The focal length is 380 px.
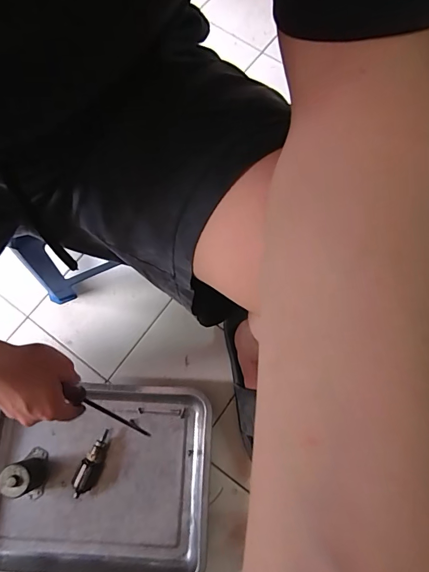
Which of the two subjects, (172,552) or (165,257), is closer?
(165,257)

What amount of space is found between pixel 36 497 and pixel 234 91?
67.9cm

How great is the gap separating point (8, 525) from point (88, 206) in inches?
22.23

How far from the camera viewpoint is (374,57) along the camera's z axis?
0.17 m

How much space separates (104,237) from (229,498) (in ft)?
1.65

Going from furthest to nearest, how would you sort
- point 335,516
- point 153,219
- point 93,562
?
point 93,562, point 153,219, point 335,516

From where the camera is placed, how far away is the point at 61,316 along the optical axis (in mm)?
724

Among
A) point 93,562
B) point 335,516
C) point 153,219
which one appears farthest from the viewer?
point 93,562

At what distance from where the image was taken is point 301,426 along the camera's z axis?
0.12 m

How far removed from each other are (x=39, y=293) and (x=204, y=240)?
560mm

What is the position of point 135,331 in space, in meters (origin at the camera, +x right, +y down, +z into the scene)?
(-0.148, 0.085, 0.719)

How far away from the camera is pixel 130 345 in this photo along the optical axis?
0.71 meters

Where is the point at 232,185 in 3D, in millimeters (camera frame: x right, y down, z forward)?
(13, -69, 263)

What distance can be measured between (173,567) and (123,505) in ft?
0.40

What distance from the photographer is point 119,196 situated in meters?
0.35

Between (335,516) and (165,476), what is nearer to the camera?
(335,516)

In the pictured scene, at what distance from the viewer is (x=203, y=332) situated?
0.71m

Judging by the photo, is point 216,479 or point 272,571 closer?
point 272,571

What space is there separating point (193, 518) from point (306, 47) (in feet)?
2.17

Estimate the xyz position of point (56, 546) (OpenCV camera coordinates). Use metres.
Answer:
(-0.252, 0.414, 0.612)

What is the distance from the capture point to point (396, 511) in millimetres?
102

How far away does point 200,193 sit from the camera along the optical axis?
279mm

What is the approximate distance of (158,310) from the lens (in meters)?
0.73
